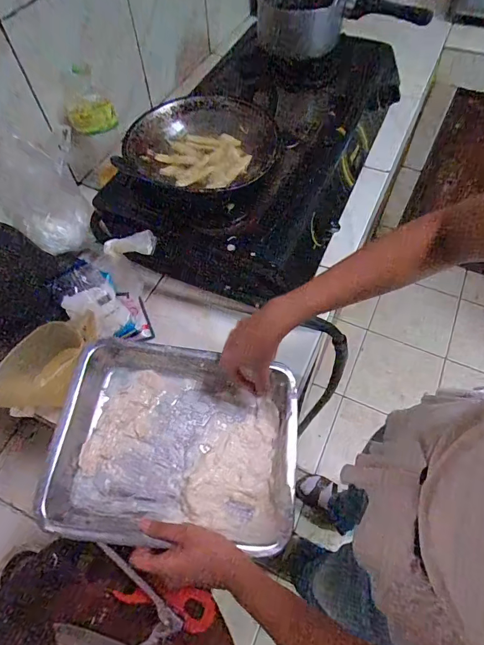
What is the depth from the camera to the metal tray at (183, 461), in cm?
50.9
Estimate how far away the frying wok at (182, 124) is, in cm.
64.4
